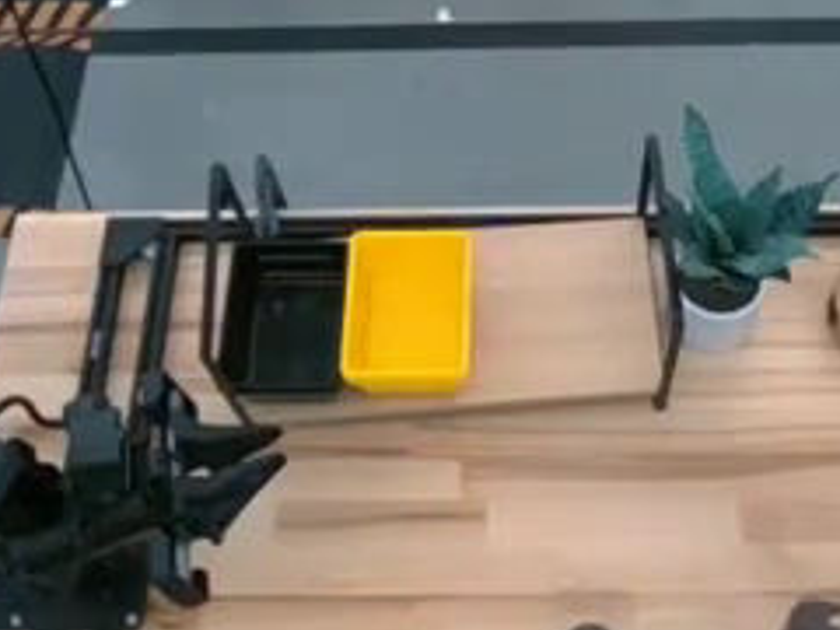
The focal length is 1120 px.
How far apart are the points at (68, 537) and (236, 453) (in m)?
0.127
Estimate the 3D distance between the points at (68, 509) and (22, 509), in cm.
3.5
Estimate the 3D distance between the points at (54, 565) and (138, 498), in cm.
9.4
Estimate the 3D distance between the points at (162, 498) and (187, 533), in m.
0.030
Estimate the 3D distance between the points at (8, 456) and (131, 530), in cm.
9.5
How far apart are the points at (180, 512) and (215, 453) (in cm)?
7.3
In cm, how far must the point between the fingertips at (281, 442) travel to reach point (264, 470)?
2.5
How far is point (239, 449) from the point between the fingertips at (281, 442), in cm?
4.0
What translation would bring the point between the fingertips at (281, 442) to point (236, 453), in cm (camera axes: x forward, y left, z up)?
2.1, 3.9, -0.9
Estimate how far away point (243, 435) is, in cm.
80.2
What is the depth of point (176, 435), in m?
0.792
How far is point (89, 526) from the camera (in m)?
0.776
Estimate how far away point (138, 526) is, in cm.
78.4
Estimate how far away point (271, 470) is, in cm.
78.9
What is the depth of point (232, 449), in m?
0.815
